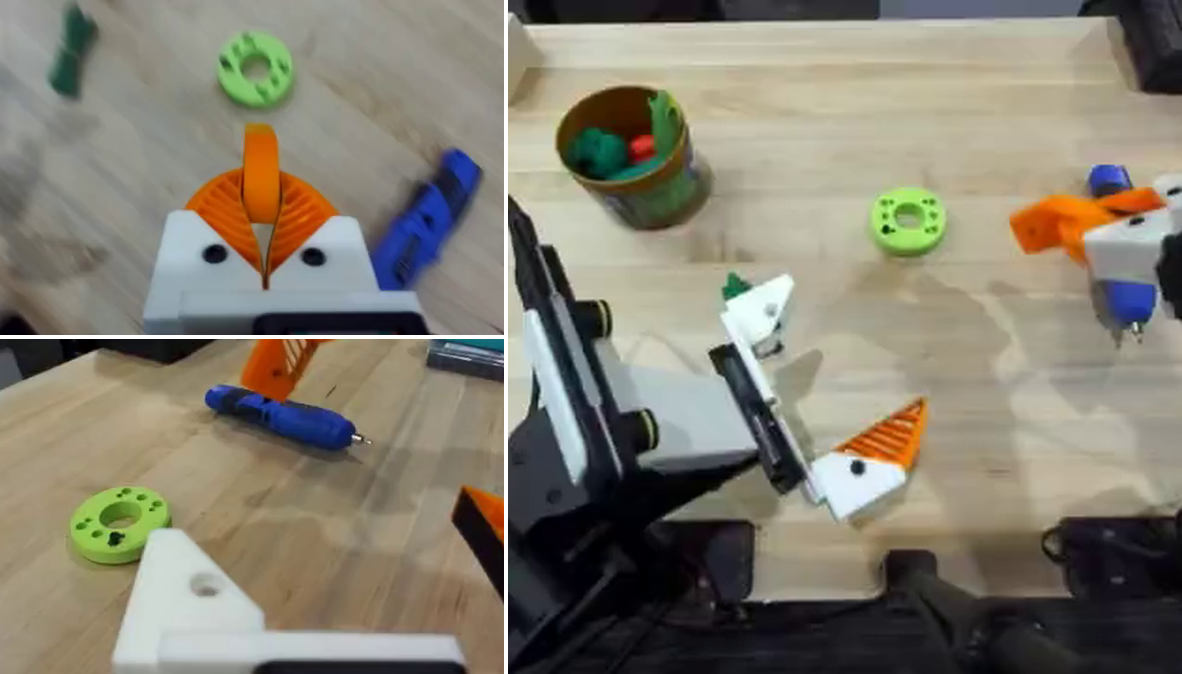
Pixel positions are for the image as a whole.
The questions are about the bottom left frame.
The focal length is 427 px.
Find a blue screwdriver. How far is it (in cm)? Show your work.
Position in the image: (277, 414)
Edges: (204, 399), (361, 438)
Size in pixels = √((361 − 204)² + (438 − 399)²) = 162 px
Physical size ≈ 21.5 cm
Depth = focal length × physical size / size in pixels = 427 × 21.5 / 162 = 56.7 cm
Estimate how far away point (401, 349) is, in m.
0.801
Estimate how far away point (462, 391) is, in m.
0.667
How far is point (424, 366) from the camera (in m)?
0.743
